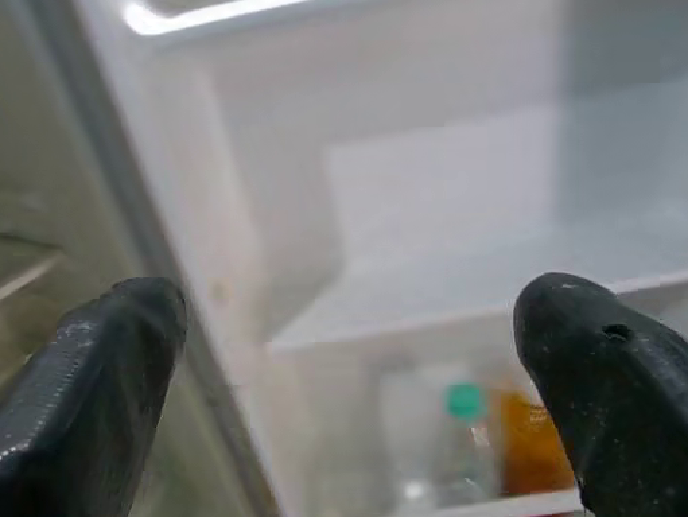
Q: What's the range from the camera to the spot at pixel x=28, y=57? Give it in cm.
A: About 33.6cm.
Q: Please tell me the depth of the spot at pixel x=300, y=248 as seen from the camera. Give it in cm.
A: About 41.0cm.
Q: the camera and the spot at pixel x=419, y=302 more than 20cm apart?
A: Yes.
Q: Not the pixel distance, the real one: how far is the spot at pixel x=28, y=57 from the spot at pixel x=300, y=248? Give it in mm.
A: About 215mm.
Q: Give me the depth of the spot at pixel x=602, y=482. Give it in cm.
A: About 7.7cm.
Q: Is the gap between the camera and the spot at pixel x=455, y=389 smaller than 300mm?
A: No.
